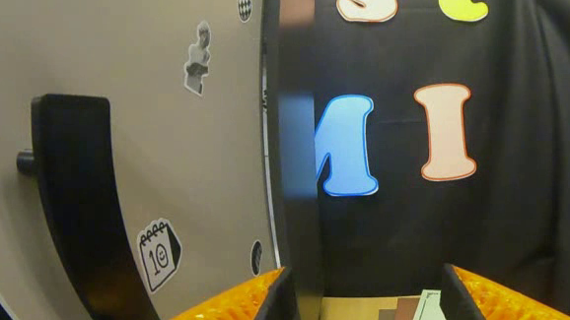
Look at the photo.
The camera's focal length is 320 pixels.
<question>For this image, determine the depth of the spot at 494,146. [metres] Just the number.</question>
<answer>0.763</answer>
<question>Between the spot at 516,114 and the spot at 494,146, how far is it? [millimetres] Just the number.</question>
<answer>126</answer>
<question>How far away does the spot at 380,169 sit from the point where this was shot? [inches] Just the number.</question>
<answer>33.7</answer>
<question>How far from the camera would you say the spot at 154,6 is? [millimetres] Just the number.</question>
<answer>153</answer>
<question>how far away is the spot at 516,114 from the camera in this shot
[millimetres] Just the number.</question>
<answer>717</answer>
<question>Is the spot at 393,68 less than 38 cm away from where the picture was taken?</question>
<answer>no</answer>
